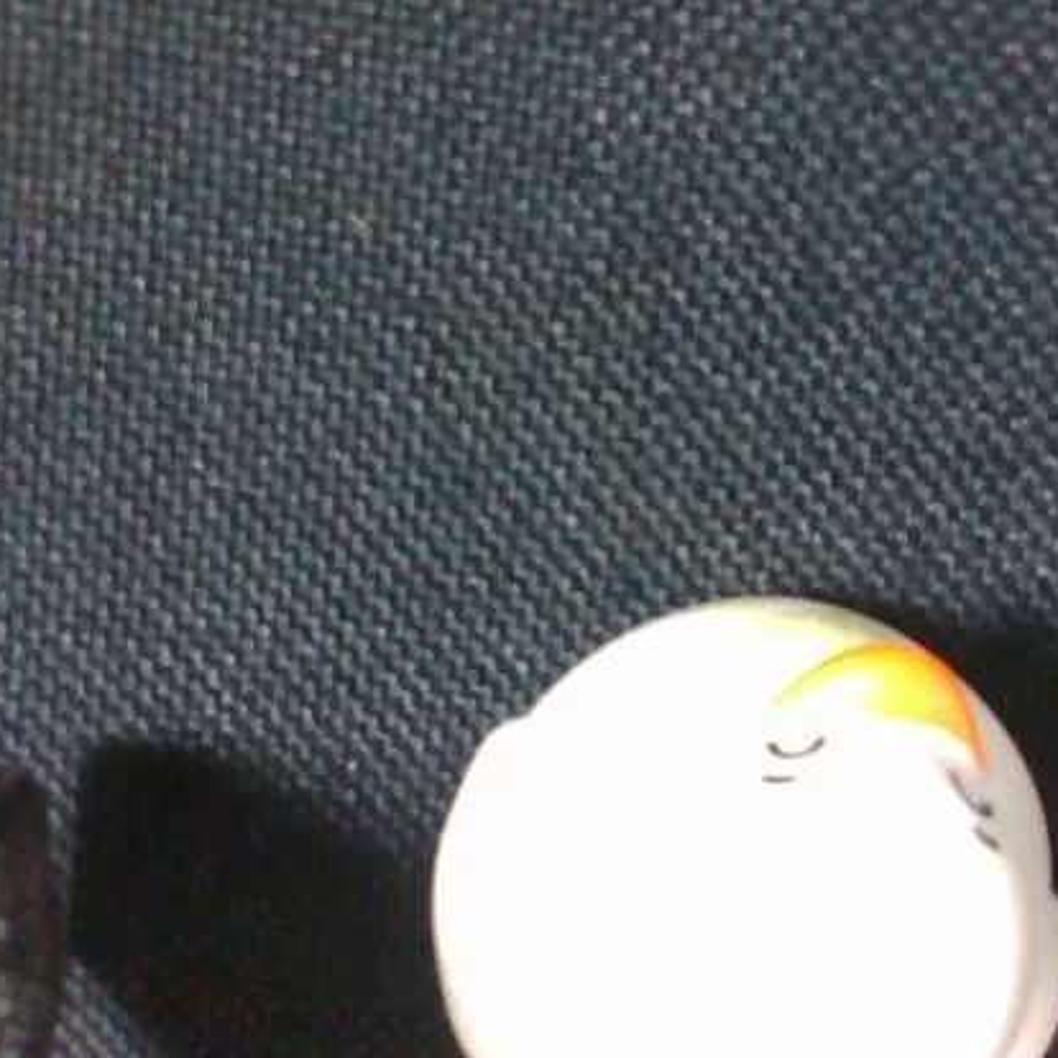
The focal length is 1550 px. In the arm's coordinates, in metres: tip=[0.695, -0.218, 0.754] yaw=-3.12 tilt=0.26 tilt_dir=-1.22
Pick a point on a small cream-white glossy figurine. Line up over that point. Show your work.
Small cream-white glossy figurine: at (755, 854)
Going straight down, the gripper lands at: (635, 855)
Error right in the picture ≈ 0.008 m
Error up in the picture ≈ 0.009 m
Picture right, in the arm's axes = (cos(yaw), sin(yaw)) = (cos(-3.12), sin(-3.12)) = (-1.000, -0.022)
Picture up, in the arm's axes = (-sin(yaw), cos(yaw)) = (0.022, -1.000)
Move = error right × picture right + error up × picture up = 0.008 × (-1.000, -0.022) + 0.009 × (0.022, -1.000) = (-0.008, -0.009) m
Target = tip + move = (0.695, -0.218) + (-0.008, -0.009) = (0.687, -0.227) m
Length of the move = √((-0.008)² + (-0.009)²) = 0.012 m
Lined up before the move (within 0.02 m)? 0.012 < 0.02, so yes
